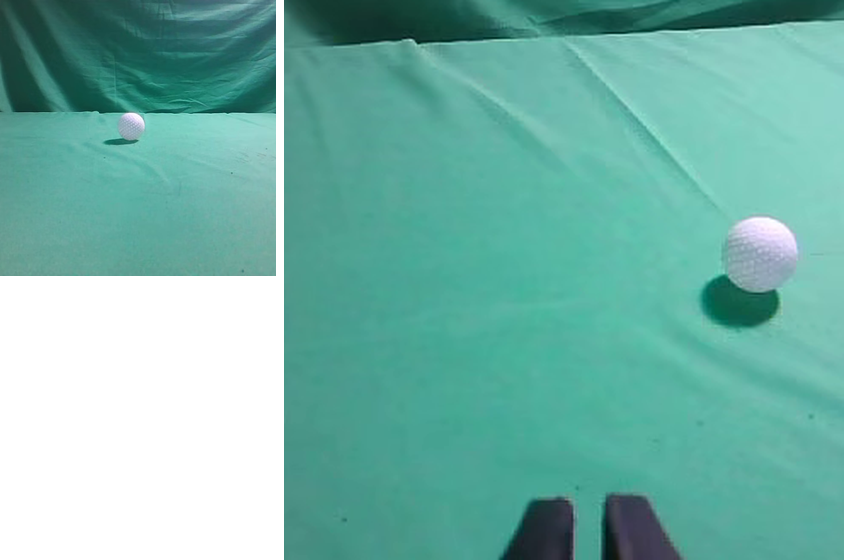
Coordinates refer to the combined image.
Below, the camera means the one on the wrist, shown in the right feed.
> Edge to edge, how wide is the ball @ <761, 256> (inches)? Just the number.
1.5
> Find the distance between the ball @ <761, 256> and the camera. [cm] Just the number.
42.8
